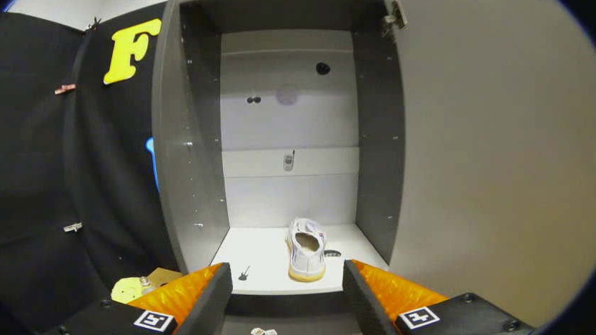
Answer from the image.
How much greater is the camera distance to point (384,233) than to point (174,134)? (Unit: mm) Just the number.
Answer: 96
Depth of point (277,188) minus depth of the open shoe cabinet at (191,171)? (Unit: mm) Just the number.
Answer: 211
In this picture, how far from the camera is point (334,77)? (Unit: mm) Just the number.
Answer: 533
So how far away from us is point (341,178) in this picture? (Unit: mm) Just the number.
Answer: 581
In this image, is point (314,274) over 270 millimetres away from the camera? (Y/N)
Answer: Y
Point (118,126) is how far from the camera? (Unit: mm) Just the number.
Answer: 707
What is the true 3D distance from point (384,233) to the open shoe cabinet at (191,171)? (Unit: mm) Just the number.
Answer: 376
